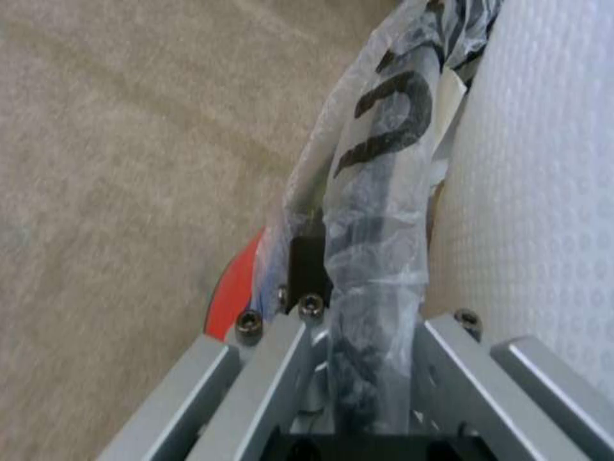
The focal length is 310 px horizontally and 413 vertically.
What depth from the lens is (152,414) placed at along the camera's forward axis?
6.3 cm

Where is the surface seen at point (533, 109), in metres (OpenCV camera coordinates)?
(0.081, -0.031, 0.110)

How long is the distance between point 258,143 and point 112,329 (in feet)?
1.058

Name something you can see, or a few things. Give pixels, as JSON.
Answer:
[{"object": "bag", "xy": [377, 210]}, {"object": "red bin wall", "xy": [233, 296]}]

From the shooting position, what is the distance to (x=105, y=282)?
396mm

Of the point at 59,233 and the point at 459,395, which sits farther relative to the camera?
the point at 59,233

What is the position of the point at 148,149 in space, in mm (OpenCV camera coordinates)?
(-250, -93, 494)

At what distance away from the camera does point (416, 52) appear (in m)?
0.111

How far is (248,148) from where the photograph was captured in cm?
56.2

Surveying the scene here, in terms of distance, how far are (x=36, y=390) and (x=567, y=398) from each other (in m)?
0.450

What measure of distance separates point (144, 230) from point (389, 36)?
41.3 centimetres

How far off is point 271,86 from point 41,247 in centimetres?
43.7

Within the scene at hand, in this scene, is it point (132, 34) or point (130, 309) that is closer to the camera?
point (130, 309)

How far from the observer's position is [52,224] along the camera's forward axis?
1.323 ft

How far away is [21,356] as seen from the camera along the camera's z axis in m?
0.340

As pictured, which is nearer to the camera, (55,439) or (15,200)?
(55,439)

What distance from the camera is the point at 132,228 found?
0.434m

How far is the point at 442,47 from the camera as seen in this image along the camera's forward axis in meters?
0.120
